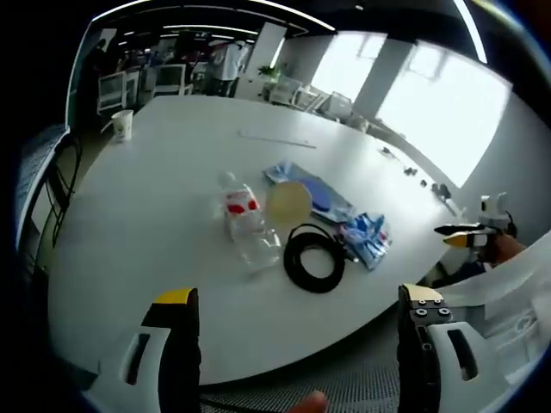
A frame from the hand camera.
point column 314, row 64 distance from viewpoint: 347.7 centimeters.
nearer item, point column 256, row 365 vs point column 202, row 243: Point column 256, row 365.
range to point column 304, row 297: 23.9 centimeters.
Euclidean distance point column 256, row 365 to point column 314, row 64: 515.4 centimeters.
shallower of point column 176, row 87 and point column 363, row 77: Point column 176, row 87.
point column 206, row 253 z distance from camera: 23.3 centimeters.
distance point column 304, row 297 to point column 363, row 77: 371.0 centimeters.
